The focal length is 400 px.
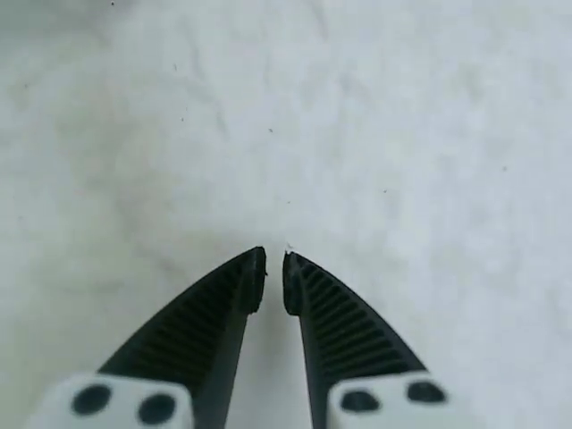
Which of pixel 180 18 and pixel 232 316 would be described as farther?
pixel 180 18

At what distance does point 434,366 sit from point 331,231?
0.06m

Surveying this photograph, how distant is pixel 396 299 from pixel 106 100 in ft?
0.43

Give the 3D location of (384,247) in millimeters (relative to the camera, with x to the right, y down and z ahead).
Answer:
(31, 11, 137)

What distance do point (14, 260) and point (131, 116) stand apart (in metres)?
0.07

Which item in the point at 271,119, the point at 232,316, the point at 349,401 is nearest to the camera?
the point at 349,401

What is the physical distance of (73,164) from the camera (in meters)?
0.16

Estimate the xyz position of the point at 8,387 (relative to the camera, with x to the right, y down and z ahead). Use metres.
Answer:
(-0.109, 0.066, 0.153)

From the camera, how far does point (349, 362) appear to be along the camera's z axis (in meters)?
0.09

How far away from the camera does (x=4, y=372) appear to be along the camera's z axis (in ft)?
0.50

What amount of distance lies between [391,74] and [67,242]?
13.5 cm

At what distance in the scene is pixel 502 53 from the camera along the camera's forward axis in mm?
136

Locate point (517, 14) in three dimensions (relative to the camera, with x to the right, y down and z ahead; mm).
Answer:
(76, -68, 137)

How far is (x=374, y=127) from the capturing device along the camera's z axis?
0.14 metres

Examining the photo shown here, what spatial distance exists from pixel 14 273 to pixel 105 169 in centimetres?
5.4

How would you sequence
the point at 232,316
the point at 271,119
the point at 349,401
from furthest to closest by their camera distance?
the point at 271,119 → the point at 232,316 → the point at 349,401

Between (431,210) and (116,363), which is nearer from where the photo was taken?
(116,363)

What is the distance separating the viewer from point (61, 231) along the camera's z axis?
0.15 meters

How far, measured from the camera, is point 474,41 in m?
0.14

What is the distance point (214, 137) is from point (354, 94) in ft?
0.17

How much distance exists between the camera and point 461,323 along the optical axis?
0.13 m

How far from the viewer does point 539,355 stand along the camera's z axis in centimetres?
12.9
